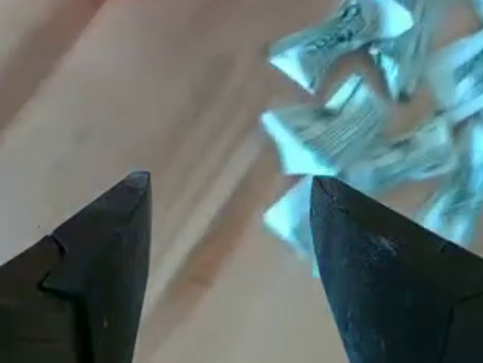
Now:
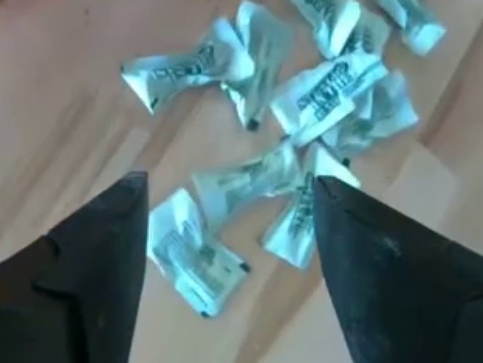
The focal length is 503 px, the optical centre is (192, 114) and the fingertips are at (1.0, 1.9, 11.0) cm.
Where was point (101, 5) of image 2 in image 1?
out of view
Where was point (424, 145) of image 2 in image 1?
out of view
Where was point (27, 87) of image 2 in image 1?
[165, 50]
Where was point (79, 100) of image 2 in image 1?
[219, 65]
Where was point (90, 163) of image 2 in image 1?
[229, 134]
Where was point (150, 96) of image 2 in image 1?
[304, 76]
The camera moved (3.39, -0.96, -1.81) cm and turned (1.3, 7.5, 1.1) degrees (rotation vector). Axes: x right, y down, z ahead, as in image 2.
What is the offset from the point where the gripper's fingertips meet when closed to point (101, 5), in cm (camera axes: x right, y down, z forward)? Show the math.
In image 1: out of view, so can't triangulate
Estimated depth ≈ 23.1 cm
Right of the camera = (x - centre x) × depth / focal length = (101 - 192) × 23.1 / 503 = -4.2 cm
Down from the camera = (y - centre y) × depth / focal length = (5 - 114) × 23.1 / 503 = -5.0 cm
Offset = (right, down, depth) - fingertips = (-4.2, -5.0, 23.1) - (1.0, 1.9, 11.0) = (-5.2, -6.9, 12.1) cm
Would the fingertips close on that exact spot? no
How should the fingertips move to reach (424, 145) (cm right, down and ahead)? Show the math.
In image 1: out of view, so can't triangulate
Estimated depth ≈ 29.2 cm
Right of the camera = (x - centre x) × depth / focal length = (424 - 192) × 29.2 / 503 = 13.5 cm
Down from the camera = (y - centre y) × depth / focal length = (145 - 114) × 29.2 / 503 = 1.8 cm
Offset = (right, down, depth) - fingertips = (13.5, 1.8, 29.2) - (1.0, 1.9, 11.0) = (12.5, -0.1, 18.2) cm
Would the fingertips close on that exact spot? no
